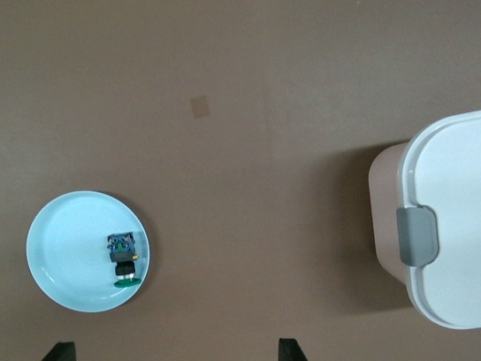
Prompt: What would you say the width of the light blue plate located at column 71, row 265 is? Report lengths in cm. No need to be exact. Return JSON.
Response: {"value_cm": 18}

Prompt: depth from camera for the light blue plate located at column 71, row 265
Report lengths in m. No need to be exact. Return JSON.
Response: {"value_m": 0.53}

